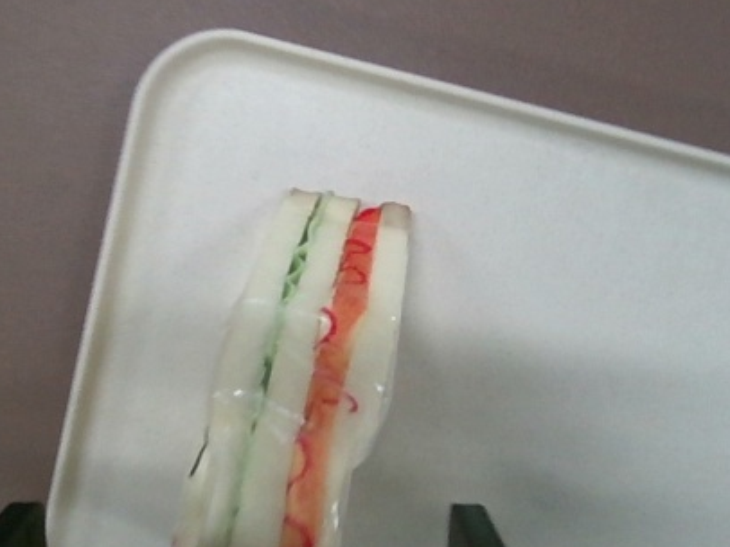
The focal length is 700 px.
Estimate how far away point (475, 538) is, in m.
0.130
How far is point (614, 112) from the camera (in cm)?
25.6
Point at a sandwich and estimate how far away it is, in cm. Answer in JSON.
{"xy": [295, 411], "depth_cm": 19.4}
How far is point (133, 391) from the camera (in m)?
0.276
